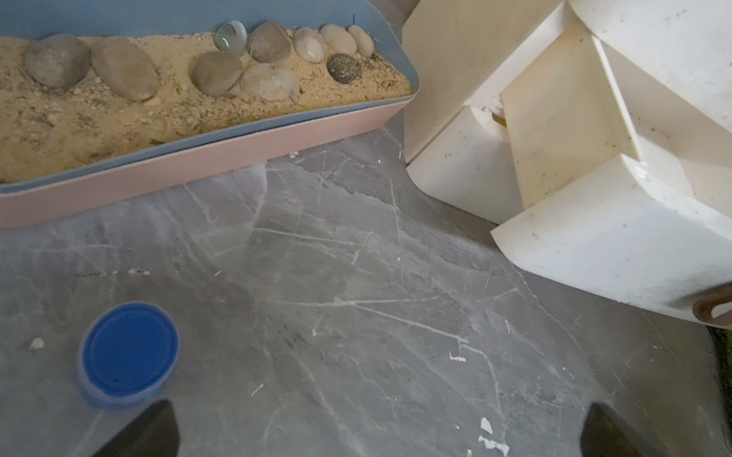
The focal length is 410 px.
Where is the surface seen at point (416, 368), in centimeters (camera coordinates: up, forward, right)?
(-7.7, 25.6, 3.1)

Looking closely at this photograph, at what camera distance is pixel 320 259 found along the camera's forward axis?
0.252m

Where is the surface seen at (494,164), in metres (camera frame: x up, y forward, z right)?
(0.043, 0.285, 0.090)

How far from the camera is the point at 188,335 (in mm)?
202

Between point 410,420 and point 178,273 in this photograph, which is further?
point 410,420

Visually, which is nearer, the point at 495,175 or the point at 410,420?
the point at 410,420

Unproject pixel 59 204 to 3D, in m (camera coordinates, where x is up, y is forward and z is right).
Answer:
(0.010, 0.175, -0.128)

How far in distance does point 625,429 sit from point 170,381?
0.581ft

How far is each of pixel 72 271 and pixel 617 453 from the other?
0.209 meters

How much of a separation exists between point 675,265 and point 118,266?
10.83 inches

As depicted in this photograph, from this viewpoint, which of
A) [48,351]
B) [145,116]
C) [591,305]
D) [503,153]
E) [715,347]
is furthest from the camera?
[715,347]

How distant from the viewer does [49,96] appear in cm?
18.3

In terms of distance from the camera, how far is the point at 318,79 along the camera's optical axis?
10.60 inches

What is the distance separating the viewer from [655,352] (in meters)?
0.387

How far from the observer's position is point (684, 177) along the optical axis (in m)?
0.366

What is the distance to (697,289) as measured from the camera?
23.7 centimetres

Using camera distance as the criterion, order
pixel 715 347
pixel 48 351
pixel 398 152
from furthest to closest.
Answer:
pixel 715 347
pixel 398 152
pixel 48 351

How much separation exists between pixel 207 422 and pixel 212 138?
0.121 metres

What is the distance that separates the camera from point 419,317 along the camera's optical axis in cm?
27.2

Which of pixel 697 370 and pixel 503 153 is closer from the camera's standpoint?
pixel 503 153

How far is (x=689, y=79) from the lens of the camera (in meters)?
0.221

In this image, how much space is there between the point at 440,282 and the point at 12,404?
0.747ft

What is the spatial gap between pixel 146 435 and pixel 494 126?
0.241 m
